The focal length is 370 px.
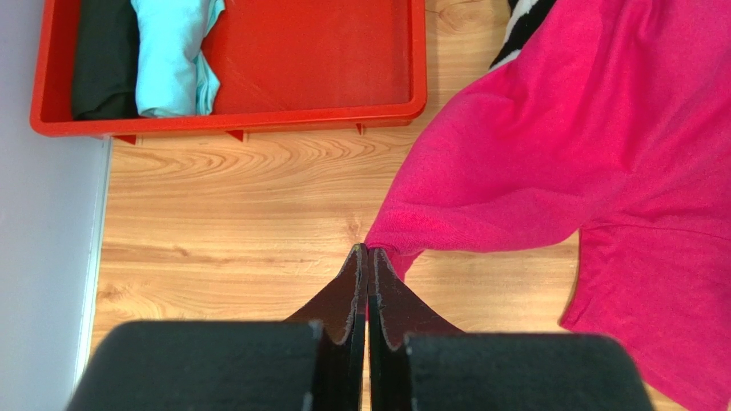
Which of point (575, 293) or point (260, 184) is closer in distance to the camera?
point (575, 293)

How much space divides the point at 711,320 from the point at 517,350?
46.9cm

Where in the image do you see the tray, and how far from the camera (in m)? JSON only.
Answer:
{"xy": [257, 121], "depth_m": 0.382}

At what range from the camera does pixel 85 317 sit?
0.456m

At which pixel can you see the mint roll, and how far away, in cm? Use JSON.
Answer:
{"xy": [172, 51], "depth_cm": 41.9}

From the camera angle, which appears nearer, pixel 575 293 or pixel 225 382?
pixel 225 382

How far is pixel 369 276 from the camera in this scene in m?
0.110

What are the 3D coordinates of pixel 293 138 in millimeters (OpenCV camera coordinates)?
(-94, -85, 449)

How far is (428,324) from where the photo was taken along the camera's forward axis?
77 millimetres

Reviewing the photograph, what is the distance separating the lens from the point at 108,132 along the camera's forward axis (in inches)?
15.67

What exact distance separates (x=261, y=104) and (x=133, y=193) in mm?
198

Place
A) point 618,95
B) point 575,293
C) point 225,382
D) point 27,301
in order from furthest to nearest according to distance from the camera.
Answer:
point 27,301, point 575,293, point 618,95, point 225,382

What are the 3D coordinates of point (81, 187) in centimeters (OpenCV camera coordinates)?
(-37.2, -2.8, 47.2)

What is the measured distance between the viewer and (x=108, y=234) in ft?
1.520

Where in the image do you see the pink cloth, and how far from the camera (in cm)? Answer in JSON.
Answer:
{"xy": [583, 145], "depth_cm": 35.8}

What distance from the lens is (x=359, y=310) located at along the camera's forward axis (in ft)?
0.285

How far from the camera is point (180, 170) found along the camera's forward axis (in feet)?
1.518

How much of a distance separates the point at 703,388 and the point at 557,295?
15.2 centimetres

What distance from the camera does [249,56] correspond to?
469mm

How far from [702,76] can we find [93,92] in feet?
2.006
